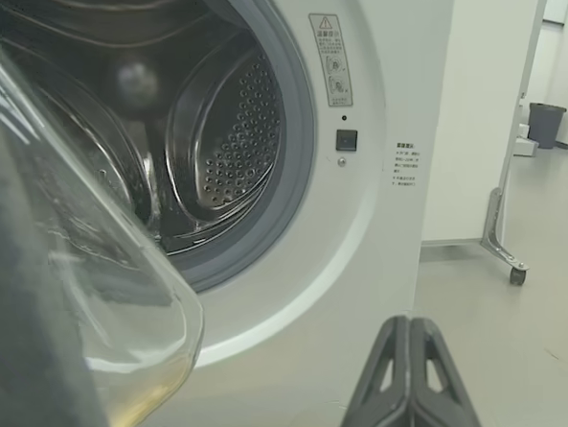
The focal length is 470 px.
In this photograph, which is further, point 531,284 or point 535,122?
point 535,122

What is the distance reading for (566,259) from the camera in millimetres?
1323

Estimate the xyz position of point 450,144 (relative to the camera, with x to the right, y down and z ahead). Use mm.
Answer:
(425, -181, 1170)

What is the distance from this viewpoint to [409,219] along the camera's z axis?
1.655ft

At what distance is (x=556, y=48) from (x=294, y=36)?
12.304 ft

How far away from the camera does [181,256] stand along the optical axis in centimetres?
49.6

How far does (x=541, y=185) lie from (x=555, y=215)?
19.79 inches

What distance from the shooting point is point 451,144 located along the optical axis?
3.842 ft

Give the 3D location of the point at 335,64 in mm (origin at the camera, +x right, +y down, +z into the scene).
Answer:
(49, -137, 446)

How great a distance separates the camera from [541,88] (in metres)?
3.444

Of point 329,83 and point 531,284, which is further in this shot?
point 531,284

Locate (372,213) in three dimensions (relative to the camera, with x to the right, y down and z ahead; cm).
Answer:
(9.3, 0.0, 49.4)

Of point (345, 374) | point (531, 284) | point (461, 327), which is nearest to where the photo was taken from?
point (345, 374)

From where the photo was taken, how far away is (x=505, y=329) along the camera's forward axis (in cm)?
96.7

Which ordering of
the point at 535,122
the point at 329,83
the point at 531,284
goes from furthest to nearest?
the point at 535,122, the point at 531,284, the point at 329,83

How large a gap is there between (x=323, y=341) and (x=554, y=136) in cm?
343.6

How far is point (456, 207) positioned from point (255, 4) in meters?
0.978

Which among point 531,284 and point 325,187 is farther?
point 531,284

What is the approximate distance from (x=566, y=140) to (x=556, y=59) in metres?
0.666

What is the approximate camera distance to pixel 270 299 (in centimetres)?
52.5

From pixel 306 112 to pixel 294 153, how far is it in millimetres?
41

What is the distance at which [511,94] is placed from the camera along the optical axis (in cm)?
114.9

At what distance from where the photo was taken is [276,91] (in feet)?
1.497
